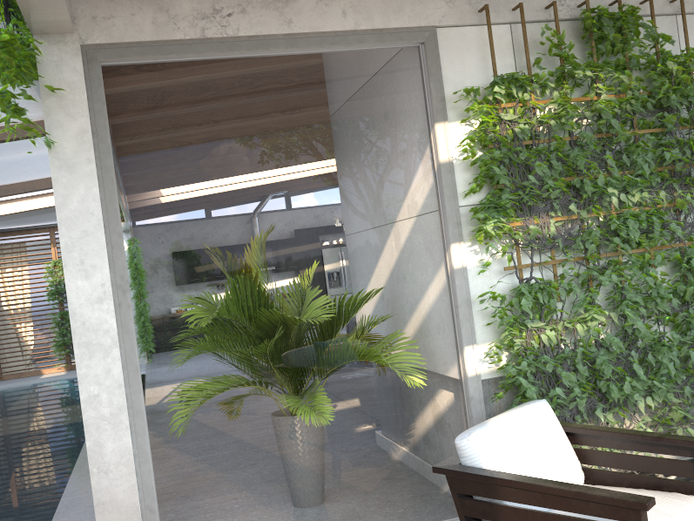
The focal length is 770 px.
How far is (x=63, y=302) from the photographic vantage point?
53.1 ft

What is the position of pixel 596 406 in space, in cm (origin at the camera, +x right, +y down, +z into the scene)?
(134, 78, 416)

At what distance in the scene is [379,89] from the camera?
4.09 metres

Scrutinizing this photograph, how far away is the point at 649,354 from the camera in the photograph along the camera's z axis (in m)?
4.23

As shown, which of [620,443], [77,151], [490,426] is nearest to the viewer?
[490,426]

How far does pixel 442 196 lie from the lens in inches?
163

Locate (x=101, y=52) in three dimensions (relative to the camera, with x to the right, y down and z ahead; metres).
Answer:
(-1.18, -1.00, 3.71)

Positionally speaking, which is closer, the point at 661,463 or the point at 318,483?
the point at 661,463

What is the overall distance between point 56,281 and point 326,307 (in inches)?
531

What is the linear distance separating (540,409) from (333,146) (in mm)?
1678

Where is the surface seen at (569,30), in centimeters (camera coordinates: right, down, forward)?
(125, -129, 437)

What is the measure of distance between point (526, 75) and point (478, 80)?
0.87ft

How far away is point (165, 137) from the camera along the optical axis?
3805mm

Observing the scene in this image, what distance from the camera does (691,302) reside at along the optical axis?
4308 mm

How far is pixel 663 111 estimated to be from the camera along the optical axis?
4.33 metres

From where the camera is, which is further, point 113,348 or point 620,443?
point 113,348

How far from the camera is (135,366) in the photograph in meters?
3.69

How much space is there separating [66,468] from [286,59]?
192 inches

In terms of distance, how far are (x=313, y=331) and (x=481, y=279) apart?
0.97m

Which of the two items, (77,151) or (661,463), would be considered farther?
(77,151)

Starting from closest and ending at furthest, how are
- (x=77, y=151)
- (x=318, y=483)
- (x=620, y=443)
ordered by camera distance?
(x=620, y=443)
(x=77, y=151)
(x=318, y=483)

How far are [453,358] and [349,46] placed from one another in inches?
68.2

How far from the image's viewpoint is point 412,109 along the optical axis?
163 inches
